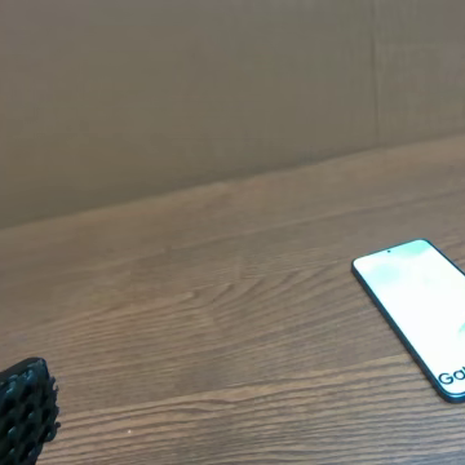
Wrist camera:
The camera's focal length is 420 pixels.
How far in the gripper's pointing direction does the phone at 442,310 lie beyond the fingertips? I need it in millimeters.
about 179mm
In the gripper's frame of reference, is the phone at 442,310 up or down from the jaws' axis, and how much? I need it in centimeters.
11.3cm down
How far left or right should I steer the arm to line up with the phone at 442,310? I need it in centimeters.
13.7cm right
